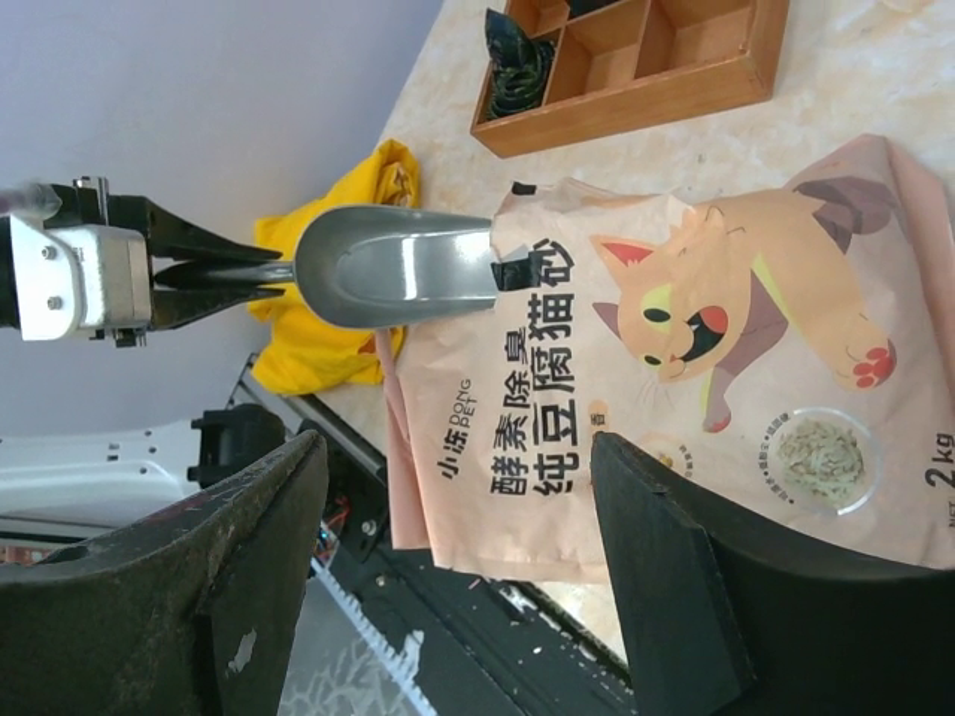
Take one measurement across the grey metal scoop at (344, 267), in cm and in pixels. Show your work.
Actual size ≈ 17.7 cm
Edge pixels: (205, 267), (490, 267)
Size in the image = 490 − 205 = 285 px
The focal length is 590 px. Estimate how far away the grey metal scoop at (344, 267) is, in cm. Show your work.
Depth = focal length × actual size ÷ size in the image = 590 × 17.7 ÷ 285 = 36.6 cm
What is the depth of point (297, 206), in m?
0.804
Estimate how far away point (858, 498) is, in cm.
26.2
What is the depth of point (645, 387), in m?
0.314
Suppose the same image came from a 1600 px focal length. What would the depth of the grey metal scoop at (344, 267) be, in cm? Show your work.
Depth = focal length × actual size ÷ size in the image = 1600 × 17.7 ÷ 285 = 99.4 cm
